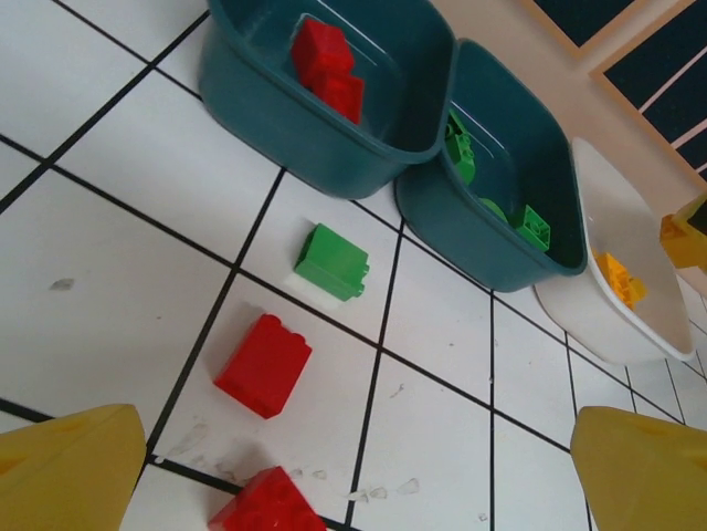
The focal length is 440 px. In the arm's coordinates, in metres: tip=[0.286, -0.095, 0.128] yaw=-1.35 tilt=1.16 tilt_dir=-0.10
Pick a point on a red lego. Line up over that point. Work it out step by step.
Red lego: pixel (263, 365)
Spot straight below the gripper: (182, 487)
Error right in the picture ≈ 0.021 m
Error up in the picture ≈ 0.052 m
Picture right, in the arm's axes = (cos(yaw), sin(yaw)) = (cos(-1.35), sin(-1.35)) = (0.219, -0.976)
Picture up, in the arm's axes = (-sin(yaw), cos(yaw)) = (0.976, 0.219)
Move = error right × picture right + error up × picture up = 0.021 × (0.219, -0.976) + 0.052 × (0.976, 0.219) = (0.055, -0.009) m
Goal = tip + move = (0.286, -0.095) + (0.055, -0.009) = (0.341, -0.104) m
Distance to move = √(0.055² + (-0.009)²) = 0.056 m
Lined up already (within 0.02 m)? 0.056 ≥ 0.02, so no
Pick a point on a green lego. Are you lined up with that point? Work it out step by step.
Green lego: pixel (331, 261)
Spot straight below the gripper: (182, 487)
Error right in the picture ≈ 0.055 m
Error up in the picture ≈ 0.123 m
Picture right, in the arm's axes = (cos(yaw), sin(yaw)) = (cos(-1.35), sin(-1.35)) = (0.219, -0.976)
Picture up, in the arm's axes = (-sin(yaw), cos(yaw)) = (0.976, 0.219)
Move = error right × picture right + error up × picture up = 0.055 × (0.219, -0.976) + 0.123 × (0.976, 0.219) = (0.132, -0.027) m
Goal = tip + move = (0.286, -0.095) + (0.132, -0.027) = (0.418, -0.122) m
Distance to move = √(0.132² + (-0.027)²) = 0.135 m
Lined up (within 0.02 m)? 0.135 ≥ 0.02, so no
